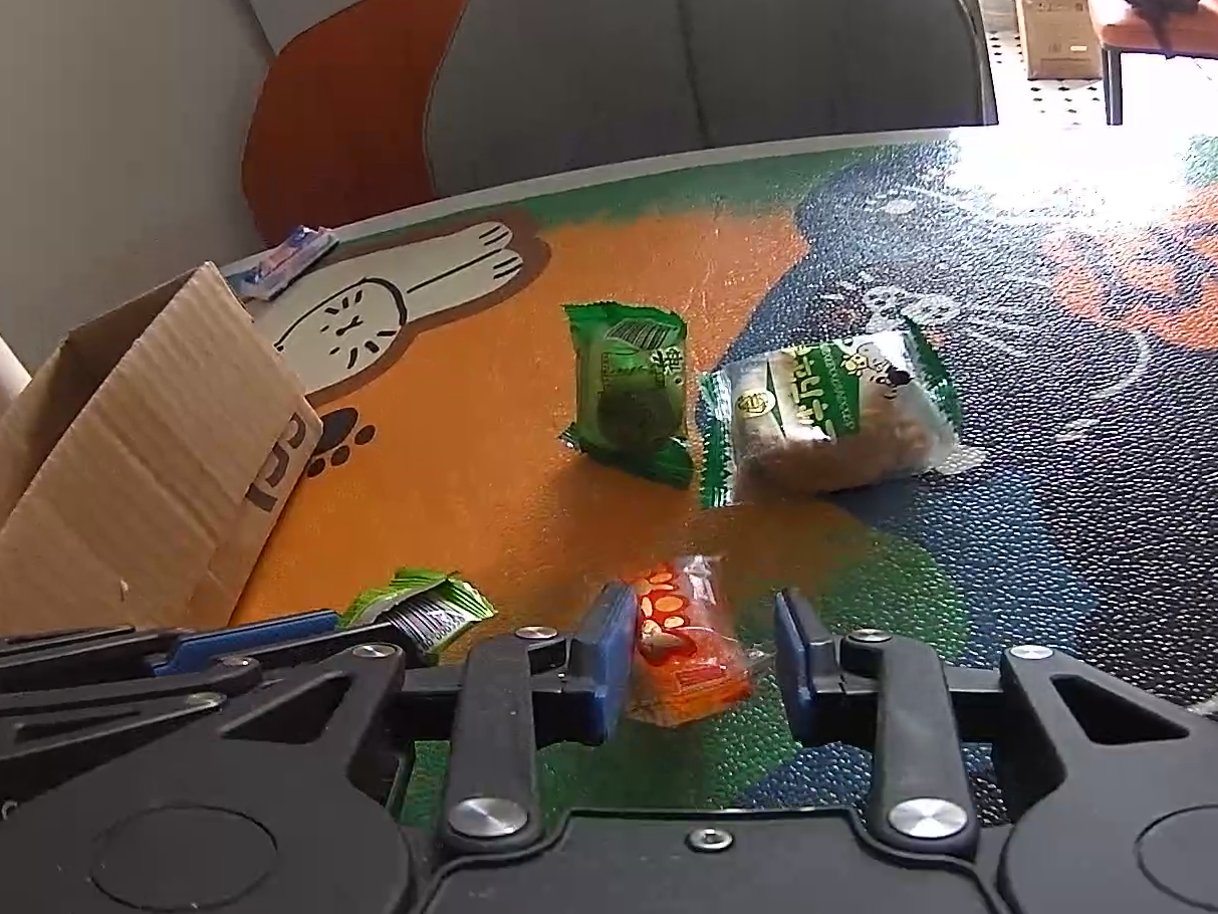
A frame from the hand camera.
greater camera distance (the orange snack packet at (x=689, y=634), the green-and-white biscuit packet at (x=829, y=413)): green-and-white biscuit packet
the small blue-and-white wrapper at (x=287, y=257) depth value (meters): 0.481
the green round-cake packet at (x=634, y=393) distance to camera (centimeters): 23.8
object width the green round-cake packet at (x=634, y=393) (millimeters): 38
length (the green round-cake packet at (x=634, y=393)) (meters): 0.055
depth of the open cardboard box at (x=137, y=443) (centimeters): 20.6
